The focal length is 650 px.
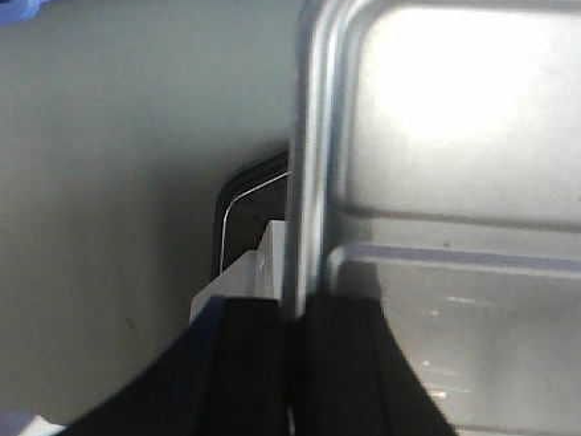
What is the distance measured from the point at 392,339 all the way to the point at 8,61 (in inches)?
37.18

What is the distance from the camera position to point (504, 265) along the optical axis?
129 millimetres

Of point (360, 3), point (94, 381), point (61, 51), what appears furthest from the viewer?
point (94, 381)

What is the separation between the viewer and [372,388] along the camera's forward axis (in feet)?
0.300

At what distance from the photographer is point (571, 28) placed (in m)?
0.119

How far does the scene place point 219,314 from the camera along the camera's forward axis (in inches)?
4.47

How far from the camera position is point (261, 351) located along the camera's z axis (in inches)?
4.06

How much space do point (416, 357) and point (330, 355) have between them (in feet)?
0.155

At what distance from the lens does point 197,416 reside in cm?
8.2

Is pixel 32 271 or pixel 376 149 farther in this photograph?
pixel 32 271

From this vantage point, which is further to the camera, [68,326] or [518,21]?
[68,326]

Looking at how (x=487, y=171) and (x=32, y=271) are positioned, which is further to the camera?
(x=32, y=271)

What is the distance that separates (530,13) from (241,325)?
7.5 centimetres

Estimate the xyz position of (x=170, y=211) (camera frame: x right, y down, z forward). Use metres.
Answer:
(-0.186, -0.010, 1.005)

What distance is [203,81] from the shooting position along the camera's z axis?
916 millimetres

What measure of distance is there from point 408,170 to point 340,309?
1.20 inches

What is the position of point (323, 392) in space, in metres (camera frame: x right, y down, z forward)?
(0.004, 0.024, 0.090)

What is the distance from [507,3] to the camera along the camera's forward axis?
0.117 metres

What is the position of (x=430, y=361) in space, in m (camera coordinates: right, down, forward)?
(0.029, 0.030, 0.139)

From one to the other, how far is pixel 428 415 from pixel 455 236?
48mm

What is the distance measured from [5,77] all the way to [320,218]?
3.044 ft

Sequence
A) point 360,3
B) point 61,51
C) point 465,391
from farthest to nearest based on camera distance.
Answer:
point 61,51, point 465,391, point 360,3

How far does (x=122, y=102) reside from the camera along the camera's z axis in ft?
3.016
